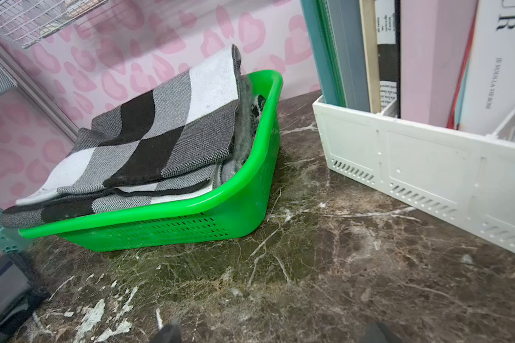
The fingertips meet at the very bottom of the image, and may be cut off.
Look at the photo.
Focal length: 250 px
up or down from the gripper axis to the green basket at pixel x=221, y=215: down
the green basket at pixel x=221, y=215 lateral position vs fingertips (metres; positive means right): -0.051
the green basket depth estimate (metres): 0.259
